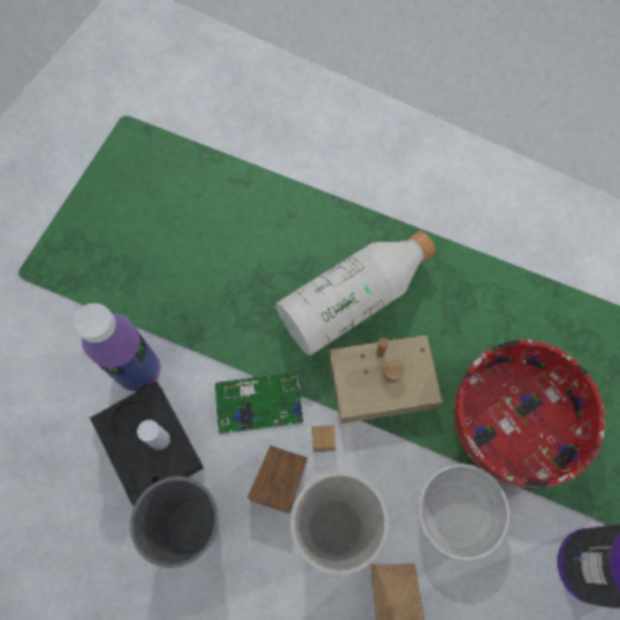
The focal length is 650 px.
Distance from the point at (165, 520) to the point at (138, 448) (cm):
7 centimetres
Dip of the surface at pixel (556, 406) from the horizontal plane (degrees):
0°
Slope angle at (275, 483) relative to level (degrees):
31°
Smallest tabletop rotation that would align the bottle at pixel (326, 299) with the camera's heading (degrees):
56°
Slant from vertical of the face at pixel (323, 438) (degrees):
89°
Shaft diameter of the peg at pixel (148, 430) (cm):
2 centimetres
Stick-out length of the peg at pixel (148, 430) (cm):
5 centimetres
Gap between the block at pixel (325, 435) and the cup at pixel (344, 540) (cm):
4 centimetres
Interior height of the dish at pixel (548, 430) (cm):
4 centimetres
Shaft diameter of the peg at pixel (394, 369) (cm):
2 centimetres
